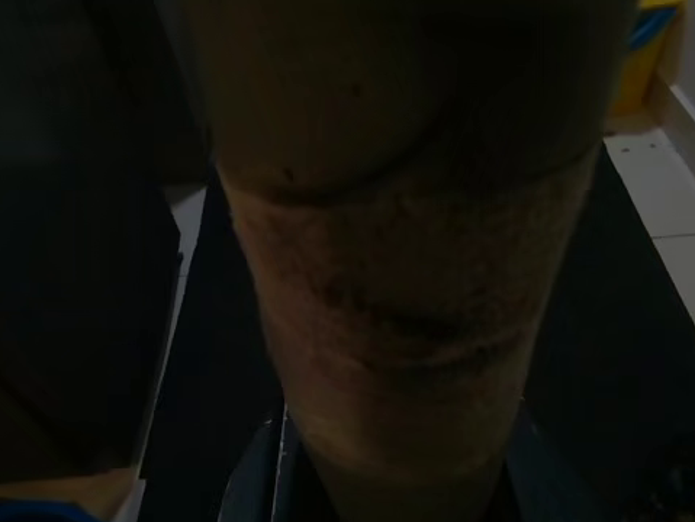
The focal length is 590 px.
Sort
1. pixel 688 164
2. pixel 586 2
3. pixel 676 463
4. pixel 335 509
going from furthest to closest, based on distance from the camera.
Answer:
pixel 688 164, pixel 676 463, pixel 335 509, pixel 586 2

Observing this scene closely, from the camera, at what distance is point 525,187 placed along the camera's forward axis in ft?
0.177

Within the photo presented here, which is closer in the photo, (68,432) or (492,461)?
(492,461)

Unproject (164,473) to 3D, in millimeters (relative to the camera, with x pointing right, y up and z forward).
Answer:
(-267, -310, 856)

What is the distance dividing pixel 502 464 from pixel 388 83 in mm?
46

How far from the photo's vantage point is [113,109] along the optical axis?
890 millimetres

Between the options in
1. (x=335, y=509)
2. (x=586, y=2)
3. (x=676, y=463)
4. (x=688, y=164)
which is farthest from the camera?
(x=688, y=164)

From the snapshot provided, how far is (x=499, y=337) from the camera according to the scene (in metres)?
0.063

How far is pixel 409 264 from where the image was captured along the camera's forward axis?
6.6cm

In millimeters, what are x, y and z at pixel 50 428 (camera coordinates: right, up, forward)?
(-379, -214, 745)

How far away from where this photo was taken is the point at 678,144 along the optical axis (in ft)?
3.849

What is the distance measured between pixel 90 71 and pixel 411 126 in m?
0.908

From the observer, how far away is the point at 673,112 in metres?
1.180

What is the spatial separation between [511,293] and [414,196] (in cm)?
1.6

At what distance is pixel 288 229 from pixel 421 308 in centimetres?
1.8

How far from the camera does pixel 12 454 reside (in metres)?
0.794

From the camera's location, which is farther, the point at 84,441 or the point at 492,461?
the point at 84,441

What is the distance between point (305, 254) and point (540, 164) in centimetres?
3.0

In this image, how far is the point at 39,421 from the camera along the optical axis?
731mm

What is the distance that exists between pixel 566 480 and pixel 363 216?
4.1 cm

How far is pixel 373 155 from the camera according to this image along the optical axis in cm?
5.6

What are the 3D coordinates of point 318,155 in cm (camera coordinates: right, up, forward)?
(-0.3, 1.1, 6.1)
